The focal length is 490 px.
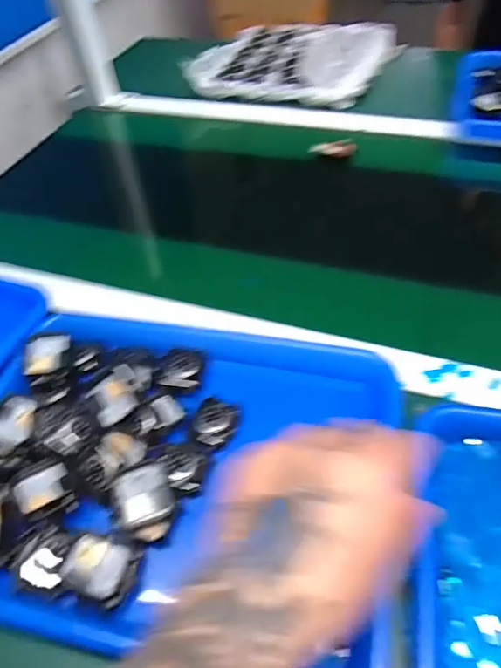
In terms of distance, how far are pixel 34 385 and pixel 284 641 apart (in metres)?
0.31

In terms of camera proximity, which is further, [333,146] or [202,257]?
[333,146]

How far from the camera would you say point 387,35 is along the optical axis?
855mm

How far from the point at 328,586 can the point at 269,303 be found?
402 mm

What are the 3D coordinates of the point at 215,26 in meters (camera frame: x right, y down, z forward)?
(-0.123, -1.069, 1.703)

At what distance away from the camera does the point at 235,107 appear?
792 millimetres

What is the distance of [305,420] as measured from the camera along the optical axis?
1.333 ft

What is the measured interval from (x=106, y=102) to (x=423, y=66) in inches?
22.34

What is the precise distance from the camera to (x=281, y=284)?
0.57 metres

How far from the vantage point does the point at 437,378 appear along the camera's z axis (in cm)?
42.1

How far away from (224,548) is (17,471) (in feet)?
0.68

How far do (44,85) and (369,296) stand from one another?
4.019 ft

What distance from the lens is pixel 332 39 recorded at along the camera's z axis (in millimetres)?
847

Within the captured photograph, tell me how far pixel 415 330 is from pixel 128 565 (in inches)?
13.52

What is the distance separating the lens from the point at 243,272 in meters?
0.58

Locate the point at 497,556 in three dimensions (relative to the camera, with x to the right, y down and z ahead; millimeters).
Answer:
(164, 148, 325)

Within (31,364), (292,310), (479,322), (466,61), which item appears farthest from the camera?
(466,61)

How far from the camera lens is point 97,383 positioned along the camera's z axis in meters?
0.41

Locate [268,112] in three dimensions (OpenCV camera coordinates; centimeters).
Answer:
(2.8, -35.0, 77.4)

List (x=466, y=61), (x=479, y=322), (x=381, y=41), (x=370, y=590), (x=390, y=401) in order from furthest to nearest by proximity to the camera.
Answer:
(x=381, y=41) → (x=466, y=61) → (x=479, y=322) → (x=390, y=401) → (x=370, y=590)

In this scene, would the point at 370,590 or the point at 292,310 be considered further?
the point at 292,310

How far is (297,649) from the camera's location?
0.19m

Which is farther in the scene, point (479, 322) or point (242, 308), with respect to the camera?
point (242, 308)
